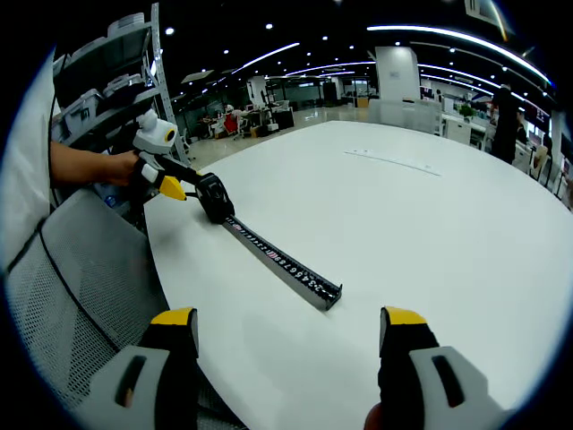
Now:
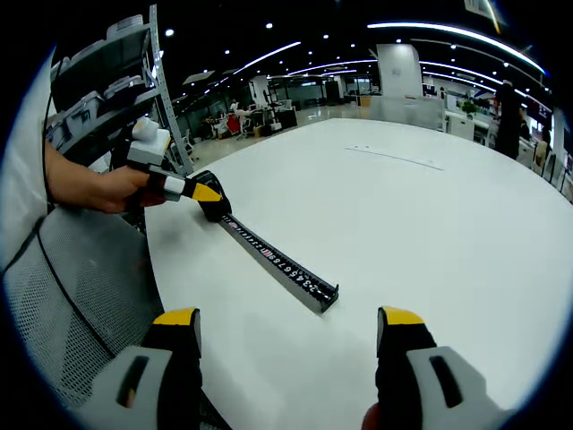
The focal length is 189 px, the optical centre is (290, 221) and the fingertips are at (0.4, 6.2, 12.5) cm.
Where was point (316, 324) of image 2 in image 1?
[319, 322]
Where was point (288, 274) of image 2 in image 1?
[294, 275]
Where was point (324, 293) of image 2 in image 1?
[329, 292]
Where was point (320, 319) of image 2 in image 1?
[325, 317]
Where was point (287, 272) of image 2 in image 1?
[293, 273]
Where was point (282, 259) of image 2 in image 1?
[287, 260]
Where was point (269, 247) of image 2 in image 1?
[274, 249]
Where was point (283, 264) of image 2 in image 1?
[288, 265]
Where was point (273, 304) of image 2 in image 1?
[279, 303]
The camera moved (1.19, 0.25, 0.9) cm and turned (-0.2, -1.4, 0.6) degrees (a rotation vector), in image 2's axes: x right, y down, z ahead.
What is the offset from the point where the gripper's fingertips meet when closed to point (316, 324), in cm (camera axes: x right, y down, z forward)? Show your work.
In image 1: (319, 322)
Lens distortion: too large to triangulate
Estimated depth ≈ 16.2 cm
Right of the camera ≈ 2.5 cm
Down from the camera ≈ 9.9 cm
From the fingertips = (right, down, depth) - fingertips = (2.5, 9.9, 16.2) - (0.4, 6.2, 12.5) = (2.1, 3.7, 3.7) cm
Would the fingertips close on that exact spot? no
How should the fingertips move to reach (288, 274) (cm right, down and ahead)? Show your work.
In image 1: (294, 275)
Lens distortion: small
Corrected for the turn = (294, 275) rotated by (0.2, 1.4, -0.6) degrees = (299, 274)
Parallax in x = 299 - 288 = 11 px
Pixels from centre = 299 - 290 = 9 px
Depth = (focal length · move right - pixels from centre · move ahead) / parallax = (189 · 1.19 - 9 · 0.9) / 11 = (224.91 - 8.1) / 11 = 216.81 / 11 = 19.7 cm
Right of the camera ≈ -0.1 cm
Down from the camera ≈ 5.7 cm
From the fingertips = (right, down, depth) - fingertips = (-0.1, 5.7, 19.7) - (0.4, 6.2, 12.5) = (-0.5, -0.5, 7.2) cm
Would the fingertips close on that exact spot? no
